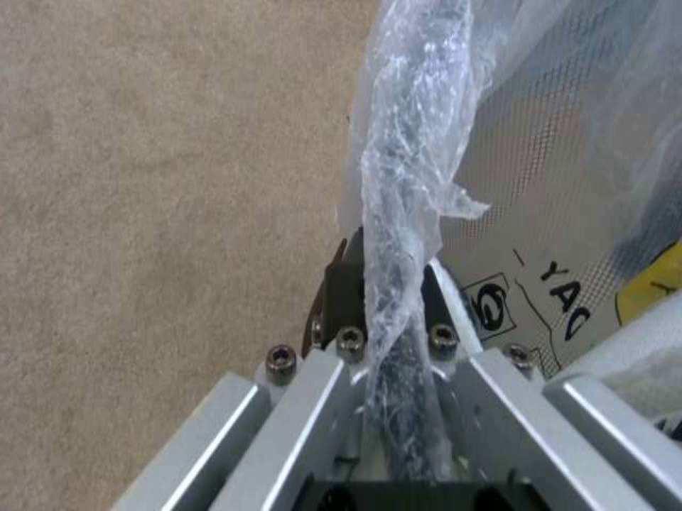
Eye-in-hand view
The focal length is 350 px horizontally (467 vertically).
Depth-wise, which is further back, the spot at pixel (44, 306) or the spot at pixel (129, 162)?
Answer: The spot at pixel (129, 162)
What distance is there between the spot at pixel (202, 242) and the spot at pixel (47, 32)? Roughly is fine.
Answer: 30 cm
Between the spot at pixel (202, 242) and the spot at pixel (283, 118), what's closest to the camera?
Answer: The spot at pixel (202, 242)
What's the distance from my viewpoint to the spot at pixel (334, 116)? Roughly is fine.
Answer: 49 cm
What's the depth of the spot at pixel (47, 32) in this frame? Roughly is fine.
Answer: 43 cm
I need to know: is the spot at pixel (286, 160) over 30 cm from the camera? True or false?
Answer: True
